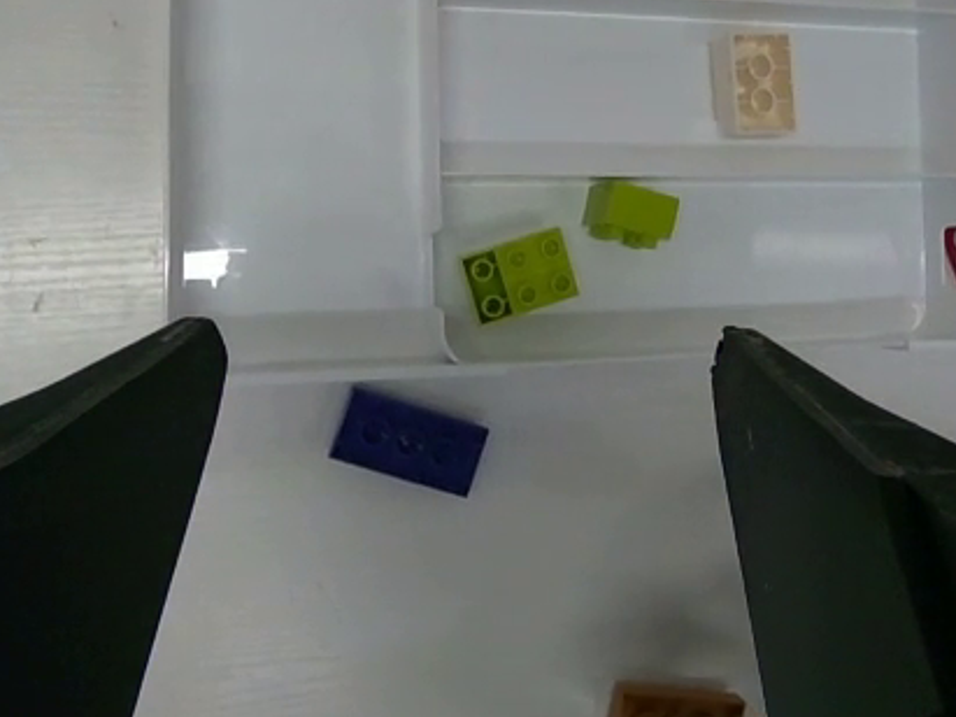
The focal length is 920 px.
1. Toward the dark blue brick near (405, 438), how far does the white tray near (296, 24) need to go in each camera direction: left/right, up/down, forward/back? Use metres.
right 0.048; down 0.180; back 0.000
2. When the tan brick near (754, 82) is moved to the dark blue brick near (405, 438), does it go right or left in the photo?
left
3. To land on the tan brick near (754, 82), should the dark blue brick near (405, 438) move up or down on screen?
up
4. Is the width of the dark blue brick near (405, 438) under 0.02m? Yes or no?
no
